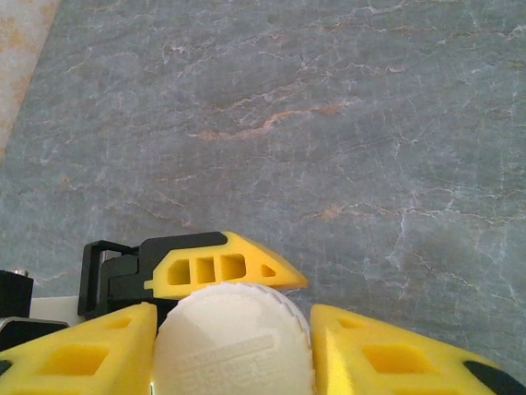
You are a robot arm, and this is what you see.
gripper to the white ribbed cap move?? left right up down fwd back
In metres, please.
left: 0.000, down: 0.000, back: 0.008
